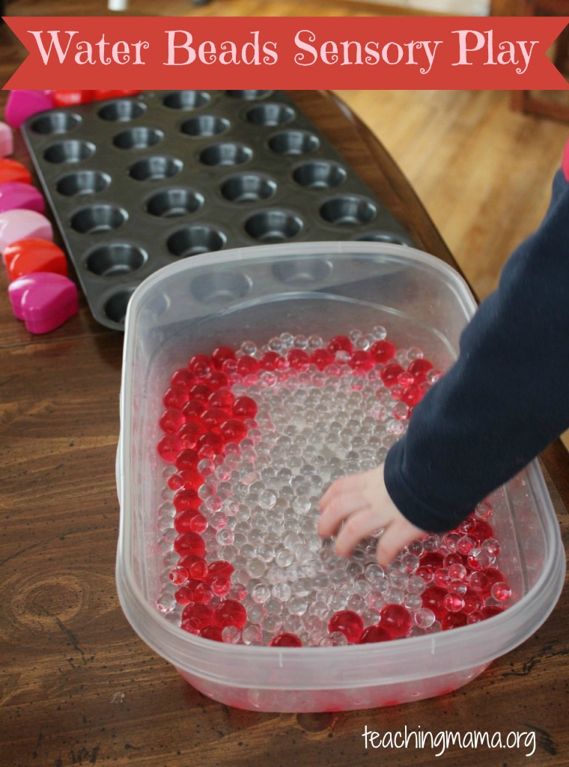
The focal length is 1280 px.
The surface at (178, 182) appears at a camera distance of 102.7 centimeters.
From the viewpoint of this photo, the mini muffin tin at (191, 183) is 102.7 centimeters away.
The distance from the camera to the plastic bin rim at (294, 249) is 88.5 centimeters.
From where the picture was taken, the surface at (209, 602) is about 74.1 centimeters away.
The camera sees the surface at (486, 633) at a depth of 64.8 centimeters.
